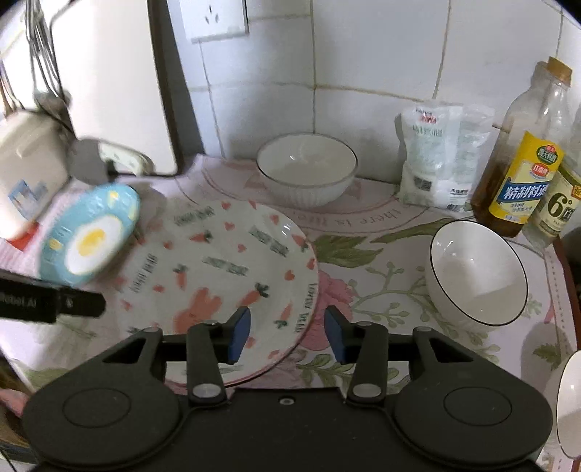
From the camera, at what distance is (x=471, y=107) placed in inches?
8.89

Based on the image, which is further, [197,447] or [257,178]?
[257,178]

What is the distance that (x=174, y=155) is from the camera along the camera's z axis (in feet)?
1.20

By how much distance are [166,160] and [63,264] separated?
231 millimetres

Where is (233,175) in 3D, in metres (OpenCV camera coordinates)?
(-0.076, -0.113, 0.382)

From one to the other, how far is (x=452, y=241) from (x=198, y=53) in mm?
392

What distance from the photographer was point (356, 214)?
0.33 metres

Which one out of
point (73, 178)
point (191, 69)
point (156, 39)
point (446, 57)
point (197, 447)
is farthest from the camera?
point (73, 178)

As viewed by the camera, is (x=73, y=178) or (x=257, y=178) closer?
(x=257, y=178)

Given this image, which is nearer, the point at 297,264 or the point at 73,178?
the point at 297,264

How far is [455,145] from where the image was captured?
0.843 feet

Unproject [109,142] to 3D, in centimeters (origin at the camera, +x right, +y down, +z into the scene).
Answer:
(-30.7, -19.3, 37.2)

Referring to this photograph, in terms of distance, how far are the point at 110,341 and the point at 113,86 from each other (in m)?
0.36

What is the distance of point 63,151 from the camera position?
0.41 m

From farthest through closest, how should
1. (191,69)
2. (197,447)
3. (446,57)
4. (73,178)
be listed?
(73,178) → (191,69) → (446,57) → (197,447)

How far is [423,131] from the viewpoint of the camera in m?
0.26

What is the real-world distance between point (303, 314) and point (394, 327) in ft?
0.32

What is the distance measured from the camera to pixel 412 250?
0.29 meters

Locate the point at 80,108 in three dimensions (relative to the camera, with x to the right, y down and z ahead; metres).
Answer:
(-0.375, -0.265, 0.333)

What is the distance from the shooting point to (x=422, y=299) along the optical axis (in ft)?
0.83

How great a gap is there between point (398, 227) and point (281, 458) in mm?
314

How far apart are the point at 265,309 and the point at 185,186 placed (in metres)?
0.25

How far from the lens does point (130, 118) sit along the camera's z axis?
1.089 feet
